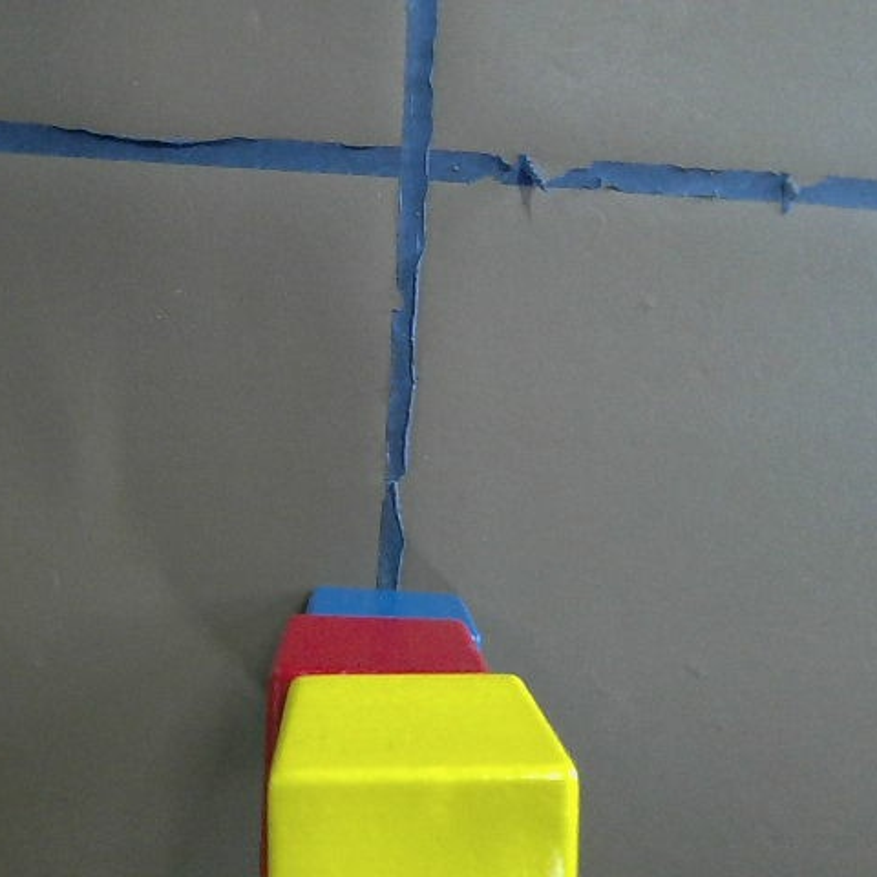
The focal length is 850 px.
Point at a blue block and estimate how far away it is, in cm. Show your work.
Location: (329, 602)
Edges: (315, 591), (473, 621)
Span in the image = sqrt((473 - 315)**2 + (621 - 591)**2) = 161 px
Real span ~ 5.3 cm
Distance from the camera = focal length * real span / span in the image = 850 * 5.3 / 161 = 28.0 cm
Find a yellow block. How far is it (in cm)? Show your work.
Location: (415, 775)
Edges: (271, 775), (576, 775)
Span in the image = 576 - 271 = 305 px
Real span ~ 5.1 cm
Distance from the camera = focal length * real span / span in the image = 850 * 5.1 / 305 = 14.2 cm
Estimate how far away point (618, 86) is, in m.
0.28
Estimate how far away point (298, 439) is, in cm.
28.4
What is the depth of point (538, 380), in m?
0.29
